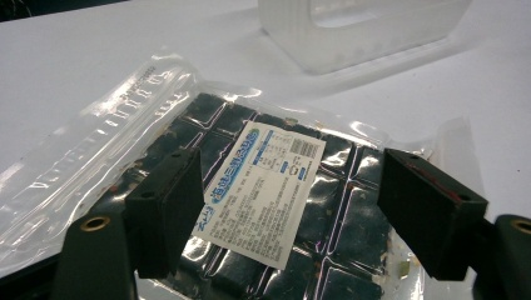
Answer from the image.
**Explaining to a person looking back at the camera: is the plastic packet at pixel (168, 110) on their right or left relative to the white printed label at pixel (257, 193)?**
right

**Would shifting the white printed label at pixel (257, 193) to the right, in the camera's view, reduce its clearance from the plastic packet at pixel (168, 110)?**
no

